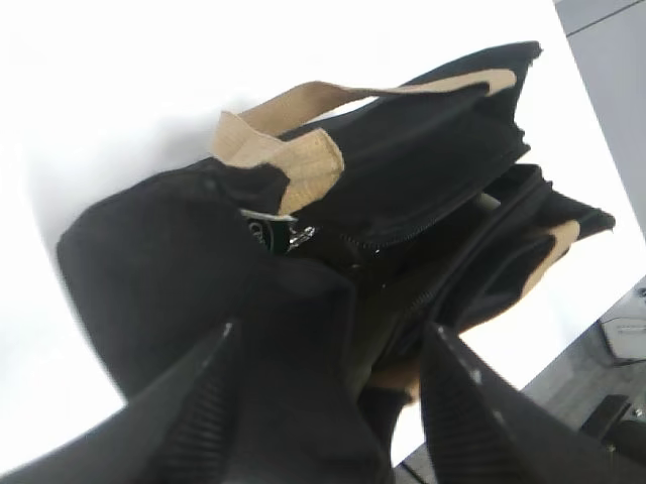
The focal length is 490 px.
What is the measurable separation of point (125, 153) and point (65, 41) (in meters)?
0.08

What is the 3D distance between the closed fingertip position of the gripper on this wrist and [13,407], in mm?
248

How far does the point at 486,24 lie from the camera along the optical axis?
1.659 ft

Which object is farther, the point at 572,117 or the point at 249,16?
the point at 572,117

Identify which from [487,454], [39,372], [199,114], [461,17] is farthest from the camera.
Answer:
[461,17]

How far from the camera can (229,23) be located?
0.38 meters

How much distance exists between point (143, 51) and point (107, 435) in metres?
0.33

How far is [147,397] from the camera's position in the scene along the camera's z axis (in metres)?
0.08

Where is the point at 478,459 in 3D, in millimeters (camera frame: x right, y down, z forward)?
(25, 38, 82)

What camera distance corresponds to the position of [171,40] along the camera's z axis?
355mm

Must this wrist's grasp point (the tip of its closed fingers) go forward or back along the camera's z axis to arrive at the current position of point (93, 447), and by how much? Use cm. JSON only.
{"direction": "back", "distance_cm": 5.1}

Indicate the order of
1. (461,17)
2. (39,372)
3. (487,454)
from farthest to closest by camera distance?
(461,17), (39,372), (487,454)

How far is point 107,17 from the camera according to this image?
0.34 metres

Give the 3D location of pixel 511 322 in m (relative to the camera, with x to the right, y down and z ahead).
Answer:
(0.168, 0.086, 0.453)

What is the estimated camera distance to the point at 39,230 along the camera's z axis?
297 mm

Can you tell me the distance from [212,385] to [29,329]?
249 mm

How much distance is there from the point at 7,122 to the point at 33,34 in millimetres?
60

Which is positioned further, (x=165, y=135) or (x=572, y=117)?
(x=572, y=117)

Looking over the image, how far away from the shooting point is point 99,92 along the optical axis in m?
0.33

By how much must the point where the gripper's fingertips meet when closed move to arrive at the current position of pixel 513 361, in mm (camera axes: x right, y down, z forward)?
(166, 87, 327)

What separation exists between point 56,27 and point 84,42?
18mm

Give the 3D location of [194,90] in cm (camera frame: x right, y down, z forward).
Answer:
(-9.5, -9.9, 35.8)

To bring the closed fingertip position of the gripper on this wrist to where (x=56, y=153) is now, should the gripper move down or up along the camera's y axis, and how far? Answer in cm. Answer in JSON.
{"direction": "up", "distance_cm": 7.8}

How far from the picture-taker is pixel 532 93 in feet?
1.68

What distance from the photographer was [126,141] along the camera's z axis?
331 millimetres

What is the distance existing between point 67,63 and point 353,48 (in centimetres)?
22.3

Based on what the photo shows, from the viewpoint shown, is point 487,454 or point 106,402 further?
point 106,402
